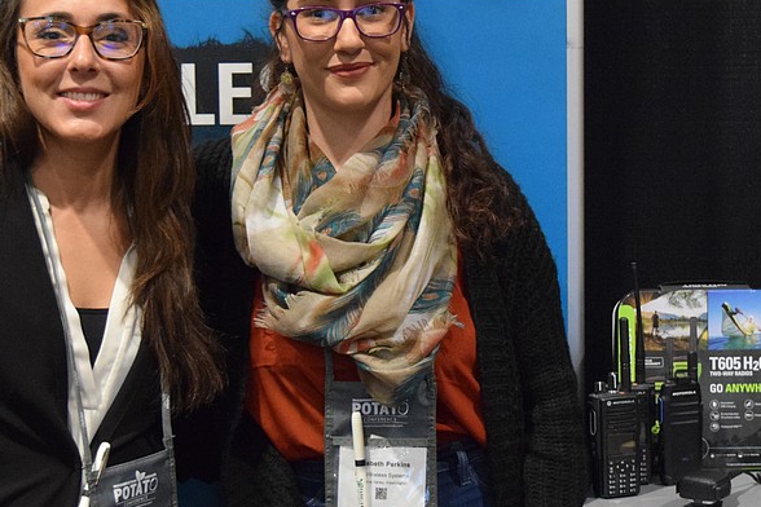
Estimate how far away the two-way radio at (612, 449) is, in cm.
184.5
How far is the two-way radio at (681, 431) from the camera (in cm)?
190.2
